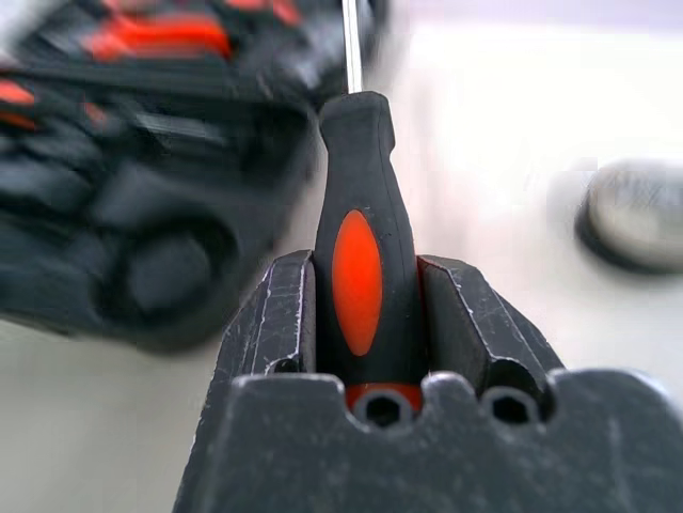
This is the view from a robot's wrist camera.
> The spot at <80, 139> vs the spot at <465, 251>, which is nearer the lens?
The spot at <465, 251>.
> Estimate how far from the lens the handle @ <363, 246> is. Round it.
9 cm.
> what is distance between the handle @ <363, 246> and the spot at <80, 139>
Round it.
21 cm.
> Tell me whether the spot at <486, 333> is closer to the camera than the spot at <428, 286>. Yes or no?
Yes.
